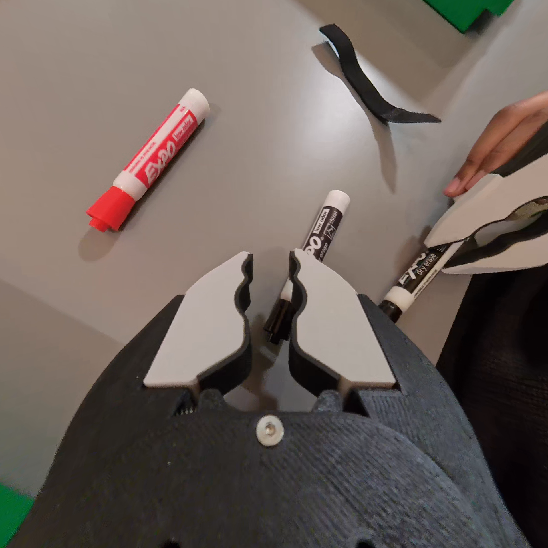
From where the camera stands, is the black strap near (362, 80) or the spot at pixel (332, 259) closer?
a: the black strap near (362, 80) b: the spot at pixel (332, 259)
b
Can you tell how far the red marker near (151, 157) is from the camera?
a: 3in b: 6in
b
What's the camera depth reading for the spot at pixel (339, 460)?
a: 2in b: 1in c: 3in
a
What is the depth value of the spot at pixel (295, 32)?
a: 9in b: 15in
a
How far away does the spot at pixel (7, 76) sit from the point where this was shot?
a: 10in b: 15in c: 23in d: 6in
d
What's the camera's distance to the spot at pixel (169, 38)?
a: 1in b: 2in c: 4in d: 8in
d
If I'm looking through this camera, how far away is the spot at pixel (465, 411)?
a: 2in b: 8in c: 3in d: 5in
b
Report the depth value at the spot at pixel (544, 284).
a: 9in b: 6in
a
